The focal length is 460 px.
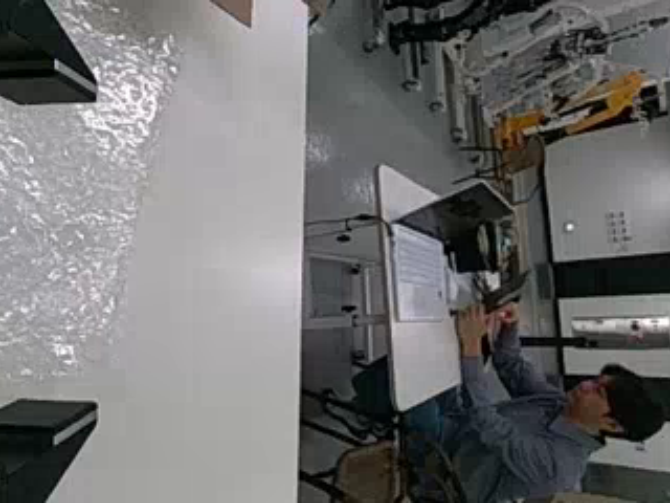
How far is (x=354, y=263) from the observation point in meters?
2.300

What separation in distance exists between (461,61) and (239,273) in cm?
479.9

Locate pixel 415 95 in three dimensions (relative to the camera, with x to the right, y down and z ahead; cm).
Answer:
(61.7, -121.3, 355.9)

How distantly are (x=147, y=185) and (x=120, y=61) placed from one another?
0.105 metres

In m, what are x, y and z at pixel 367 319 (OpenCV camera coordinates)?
(0.085, 0.185, 1.249)

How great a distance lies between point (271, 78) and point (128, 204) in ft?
1.025

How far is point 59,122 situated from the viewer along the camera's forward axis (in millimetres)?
322

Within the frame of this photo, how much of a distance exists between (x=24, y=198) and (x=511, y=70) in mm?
5336

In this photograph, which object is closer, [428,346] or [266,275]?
[266,275]

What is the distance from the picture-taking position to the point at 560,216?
22.261 feet

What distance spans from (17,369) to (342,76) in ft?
8.310

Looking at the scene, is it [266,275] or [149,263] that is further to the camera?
[266,275]

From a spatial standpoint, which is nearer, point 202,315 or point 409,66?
point 202,315

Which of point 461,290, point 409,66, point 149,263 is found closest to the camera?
point 149,263

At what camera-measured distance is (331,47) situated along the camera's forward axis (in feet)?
8.174

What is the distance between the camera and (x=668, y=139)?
637.9cm

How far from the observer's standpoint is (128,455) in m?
0.352

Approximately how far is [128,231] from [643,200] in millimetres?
7478

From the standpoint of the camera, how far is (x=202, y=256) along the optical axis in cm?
44.5

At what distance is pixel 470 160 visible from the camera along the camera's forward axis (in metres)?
4.778

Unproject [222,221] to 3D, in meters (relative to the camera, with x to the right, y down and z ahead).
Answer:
(-0.120, -0.032, 0.477)

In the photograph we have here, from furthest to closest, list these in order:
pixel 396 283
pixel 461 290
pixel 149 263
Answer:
pixel 461 290
pixel 396 283
pixel 149 263

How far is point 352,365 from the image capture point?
228.4cm
